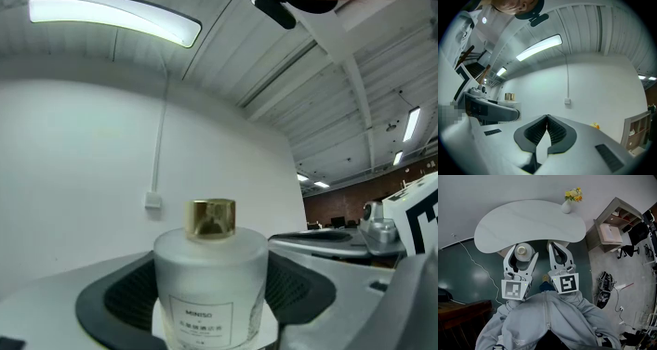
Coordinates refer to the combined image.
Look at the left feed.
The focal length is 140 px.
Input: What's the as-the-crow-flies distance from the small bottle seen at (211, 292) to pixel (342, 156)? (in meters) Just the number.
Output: 4.79
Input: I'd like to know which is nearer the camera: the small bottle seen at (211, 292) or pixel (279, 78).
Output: small bottle seen at (211, 292)
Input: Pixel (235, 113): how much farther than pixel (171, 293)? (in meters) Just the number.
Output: 1.65
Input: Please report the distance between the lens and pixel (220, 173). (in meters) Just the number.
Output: 1.22
